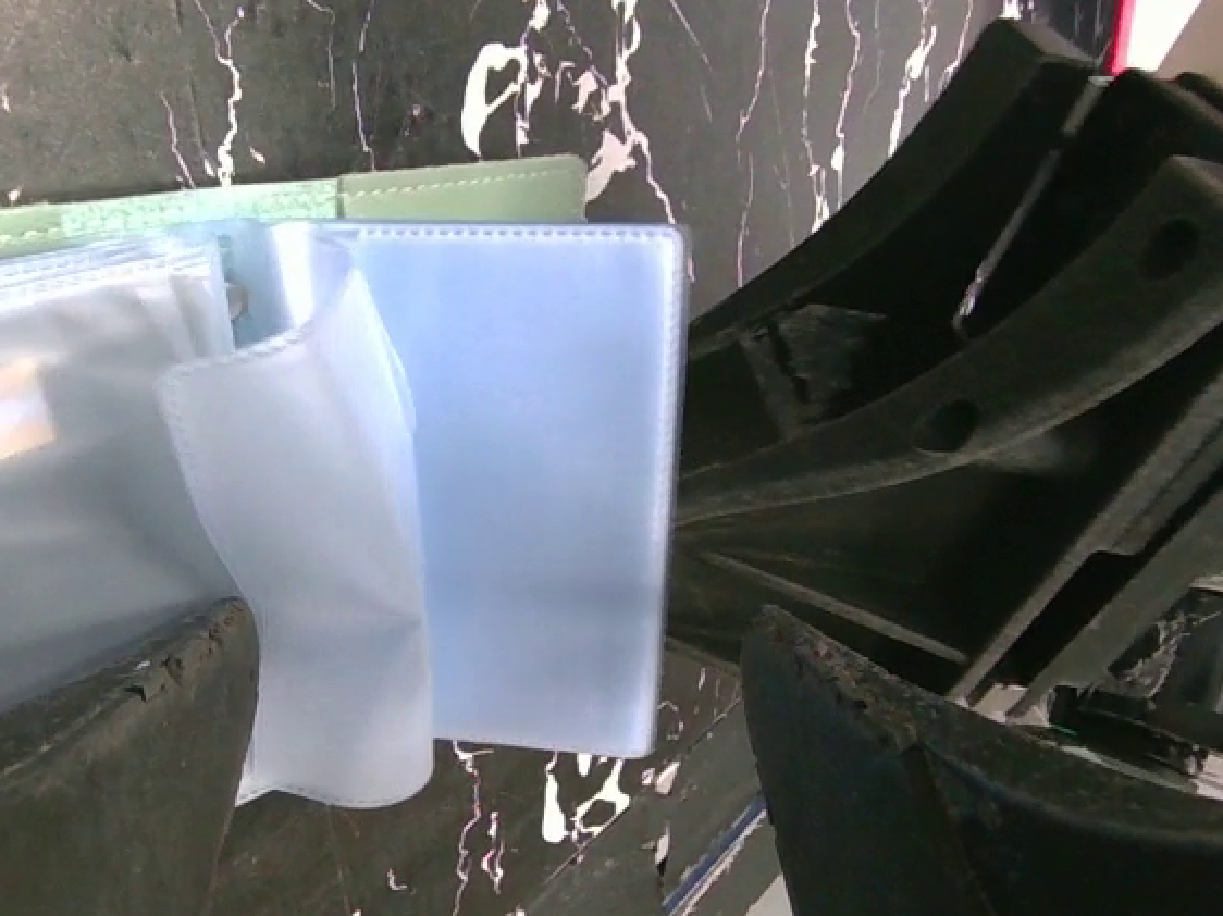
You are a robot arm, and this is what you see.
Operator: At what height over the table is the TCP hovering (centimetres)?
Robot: roughly 4.1 cm
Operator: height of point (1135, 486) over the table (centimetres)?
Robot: roughly 11.4 cm
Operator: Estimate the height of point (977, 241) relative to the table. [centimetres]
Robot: roughly 7.7 cm
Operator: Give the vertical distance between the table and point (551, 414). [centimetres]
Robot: roughly 4.2 cm
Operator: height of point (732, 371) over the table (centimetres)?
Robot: roughly 4.5 cm
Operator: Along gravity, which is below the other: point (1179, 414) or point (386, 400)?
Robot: point (386, 400)
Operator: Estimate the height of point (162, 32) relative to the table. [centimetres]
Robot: roughly 0.0 cm
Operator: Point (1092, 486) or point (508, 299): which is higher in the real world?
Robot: point (1092, 486)
